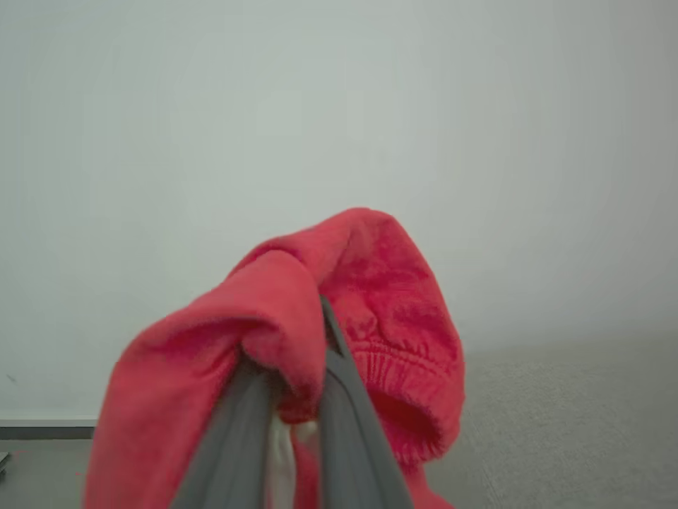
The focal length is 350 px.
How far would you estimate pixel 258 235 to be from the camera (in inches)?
25.09

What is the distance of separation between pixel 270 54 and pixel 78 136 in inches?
14.36

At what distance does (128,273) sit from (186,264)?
122 millimetres

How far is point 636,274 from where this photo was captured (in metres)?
0.686

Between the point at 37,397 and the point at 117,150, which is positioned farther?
the point at 37,397

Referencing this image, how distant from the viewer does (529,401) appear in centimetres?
36.7

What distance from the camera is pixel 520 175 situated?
2.063ft

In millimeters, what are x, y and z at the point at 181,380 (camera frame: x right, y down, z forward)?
(-36, 28, 73)

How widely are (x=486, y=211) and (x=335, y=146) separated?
0.288 meters

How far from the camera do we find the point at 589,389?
0.364 meters

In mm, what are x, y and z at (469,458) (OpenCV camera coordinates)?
(128, 199, 335)

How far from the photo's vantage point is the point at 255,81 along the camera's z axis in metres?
0.570

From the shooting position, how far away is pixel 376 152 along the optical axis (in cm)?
60.9

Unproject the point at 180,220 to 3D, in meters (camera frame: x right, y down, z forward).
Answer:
(-0.294, -0.063, 0.623)

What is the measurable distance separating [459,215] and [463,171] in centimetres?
7.6

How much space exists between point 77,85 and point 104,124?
0.073 meters

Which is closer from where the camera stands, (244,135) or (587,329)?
(244,135)

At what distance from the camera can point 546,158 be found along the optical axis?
621 millimetres

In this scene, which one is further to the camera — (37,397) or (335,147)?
(37,397)

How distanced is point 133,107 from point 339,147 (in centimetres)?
35.7

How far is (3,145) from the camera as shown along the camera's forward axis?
568mm
